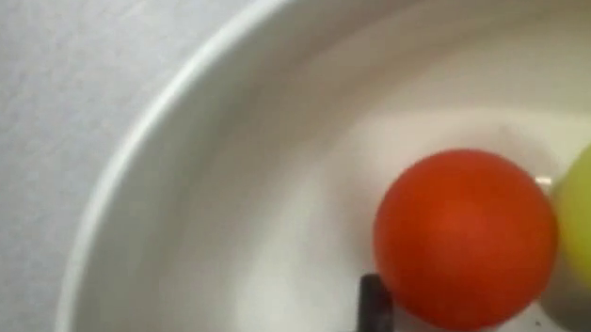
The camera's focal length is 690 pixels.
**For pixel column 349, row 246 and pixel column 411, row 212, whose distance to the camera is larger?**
pixel column 349, row 246

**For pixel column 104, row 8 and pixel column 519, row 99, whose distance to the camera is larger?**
pixel column 104, row 8

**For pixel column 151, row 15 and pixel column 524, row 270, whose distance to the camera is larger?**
pixel column 151, row 15

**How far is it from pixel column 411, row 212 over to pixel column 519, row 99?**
~43 millimeters

